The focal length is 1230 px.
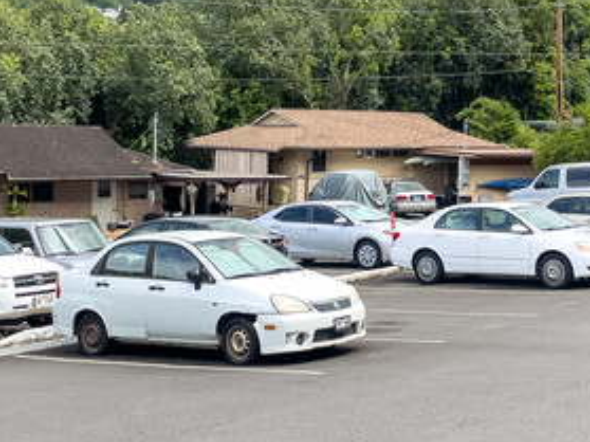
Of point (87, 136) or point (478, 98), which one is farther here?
point (478, 98)

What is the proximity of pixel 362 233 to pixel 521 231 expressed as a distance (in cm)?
594

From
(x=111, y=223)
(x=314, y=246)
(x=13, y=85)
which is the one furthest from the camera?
(x=13, y=85)

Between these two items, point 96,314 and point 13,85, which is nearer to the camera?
point 96,314

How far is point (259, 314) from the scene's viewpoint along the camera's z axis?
46.9 ft

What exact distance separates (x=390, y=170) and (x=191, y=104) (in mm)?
10949

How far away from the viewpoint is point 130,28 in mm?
63662

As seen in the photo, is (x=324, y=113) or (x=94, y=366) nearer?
(x=94, y=366)

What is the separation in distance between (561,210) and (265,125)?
31990mm

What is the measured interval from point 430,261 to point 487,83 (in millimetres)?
53631

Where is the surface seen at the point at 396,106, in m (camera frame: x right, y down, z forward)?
(6.22, -7.00, 75.19)

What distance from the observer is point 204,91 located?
210ft

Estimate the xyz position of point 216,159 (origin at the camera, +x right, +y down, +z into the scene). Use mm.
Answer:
(-3728, -2948, 59410)

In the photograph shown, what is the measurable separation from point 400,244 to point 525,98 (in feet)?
176

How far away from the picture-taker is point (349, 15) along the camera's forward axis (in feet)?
250

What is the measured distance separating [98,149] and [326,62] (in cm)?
2677

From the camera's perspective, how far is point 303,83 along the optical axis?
2798 inches

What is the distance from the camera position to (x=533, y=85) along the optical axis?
74494 mm

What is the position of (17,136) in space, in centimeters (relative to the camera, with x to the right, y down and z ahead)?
(-1052, -324, 4772)

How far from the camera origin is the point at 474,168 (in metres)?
58.7

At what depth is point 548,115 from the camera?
73.8 meters

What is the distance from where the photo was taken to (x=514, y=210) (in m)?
22.9

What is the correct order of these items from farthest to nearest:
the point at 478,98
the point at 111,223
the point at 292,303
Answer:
the point at 478,98 > the point at 111,223 > the point at 292,303
